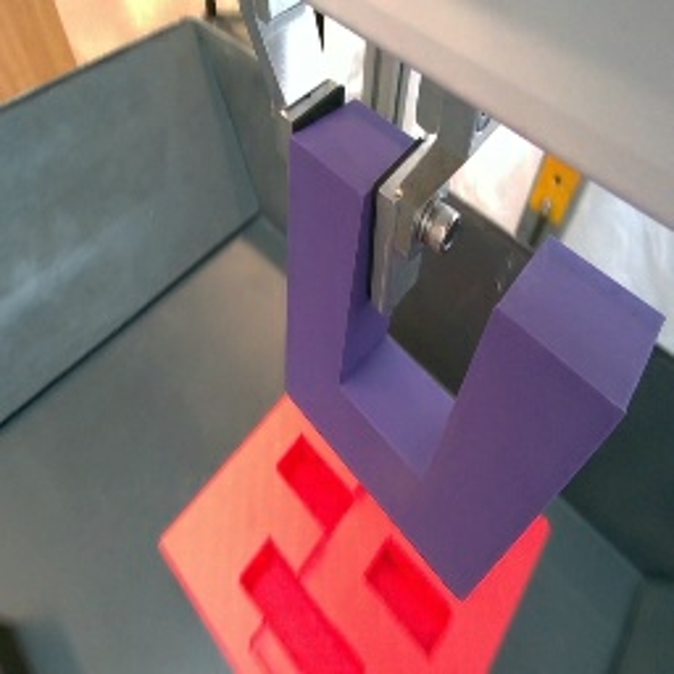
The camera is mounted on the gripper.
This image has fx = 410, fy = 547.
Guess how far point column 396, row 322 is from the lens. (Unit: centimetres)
Approximately 48.1 cm
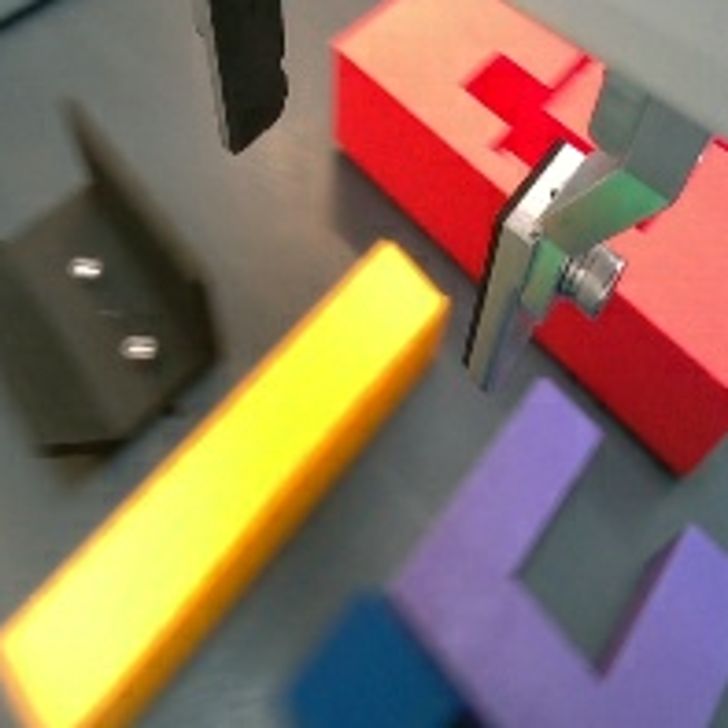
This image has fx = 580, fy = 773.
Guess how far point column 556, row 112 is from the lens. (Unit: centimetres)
Approximately 30.7 cm
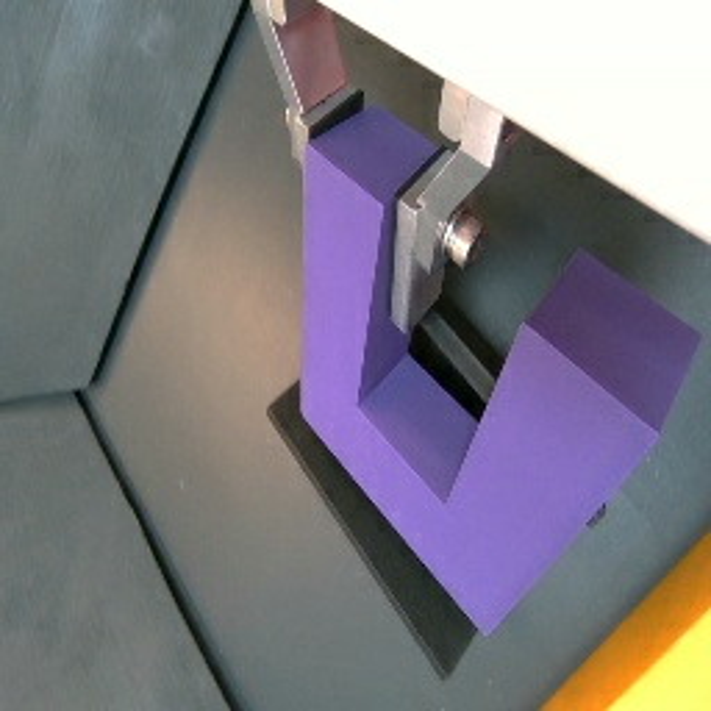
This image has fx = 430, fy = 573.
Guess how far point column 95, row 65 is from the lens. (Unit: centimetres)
Approximately 25.6 cm
